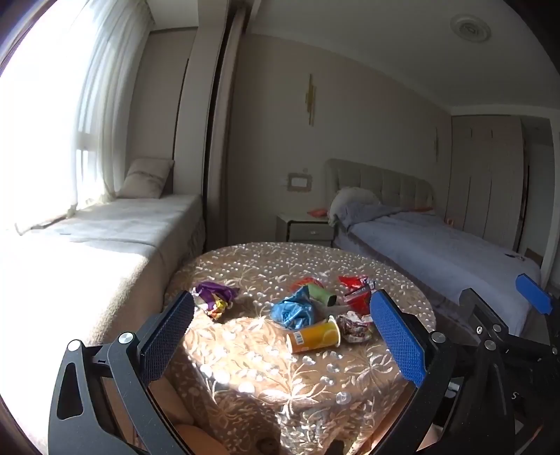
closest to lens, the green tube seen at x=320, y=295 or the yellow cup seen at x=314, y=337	The yellow cup
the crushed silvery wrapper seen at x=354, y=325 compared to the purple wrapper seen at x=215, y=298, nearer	The crushed silvery wrapper
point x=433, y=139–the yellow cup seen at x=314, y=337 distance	3.613 meters
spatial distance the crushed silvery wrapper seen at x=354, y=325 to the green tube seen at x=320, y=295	0.098 meters
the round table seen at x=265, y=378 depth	0.282 meters
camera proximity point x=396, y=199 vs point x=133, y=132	Point x=133, y=132
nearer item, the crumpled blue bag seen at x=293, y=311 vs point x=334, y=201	The crumpled blue bag seen at x=293, y=311
